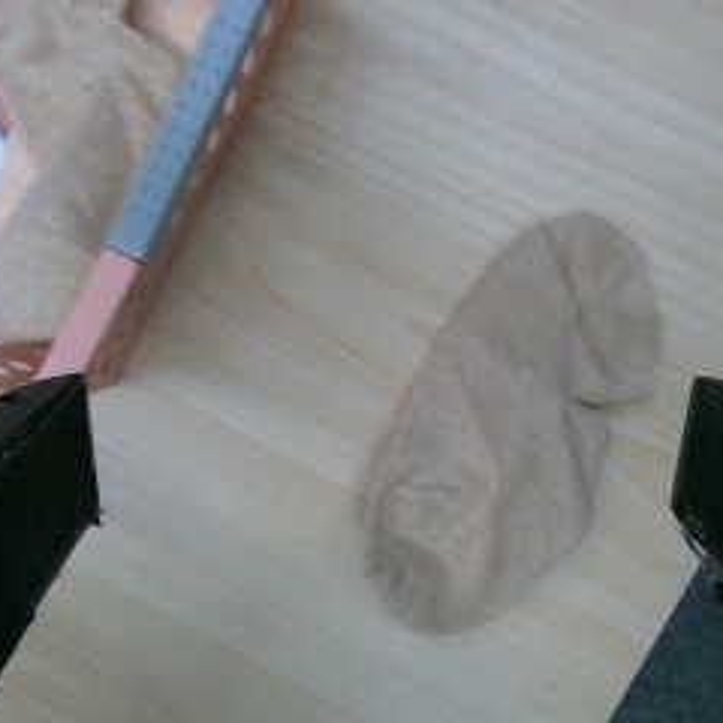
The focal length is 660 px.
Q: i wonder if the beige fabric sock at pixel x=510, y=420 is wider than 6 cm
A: yes
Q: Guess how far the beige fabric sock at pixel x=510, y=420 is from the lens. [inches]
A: 10.0 in
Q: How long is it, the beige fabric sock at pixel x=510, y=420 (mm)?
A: 177 mm
